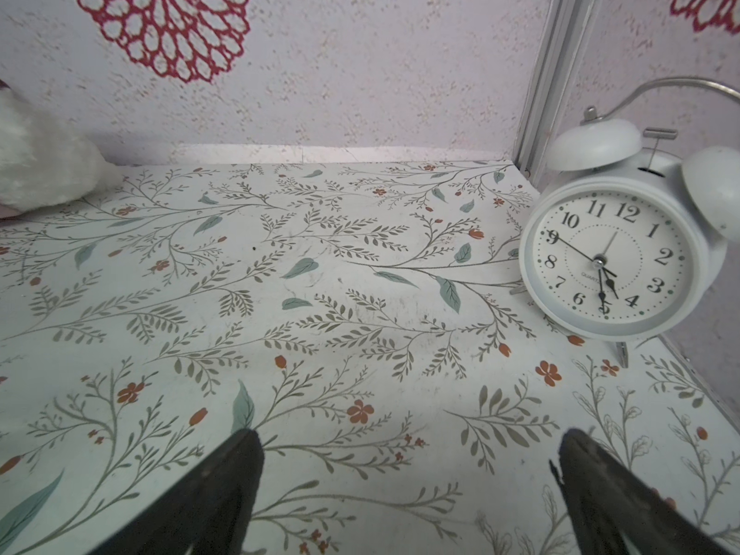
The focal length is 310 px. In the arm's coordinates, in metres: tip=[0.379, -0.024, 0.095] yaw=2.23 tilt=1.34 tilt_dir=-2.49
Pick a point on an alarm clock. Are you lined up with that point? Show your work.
Alarm clock: pixel (638, 214)
Going straight down, the gripper lands at: (406, 530)
Error right in the picture ≈ 0.132 m
Error up in the picture ≈ 0.119 m
Picture right, in the arm's axes = (cos(yaw), sin(yaw)) = (cos(2.23), sin(2.23)) = (-0.612, 0.790)
Picture up, in the arm's axes = (-sin(yaw), cos(yaw)) = (-0.790, -0.612)
Move = error right * picture right + error up * picture up = 0.132 * (-0.612, 0.790) + 0.119 * (-0.790, -0.612) = (-0.175, 0.031) m
Target = tip + move = (0.379, -0.024) + (-0.175, 0.031) = (0.204, 0.007) m
Length of the move = sqrt((-0.175)^2 + 0.031^2) = 0.178 m
Lined up (within 0.02 m)? 0.178 >= 0.02, so no
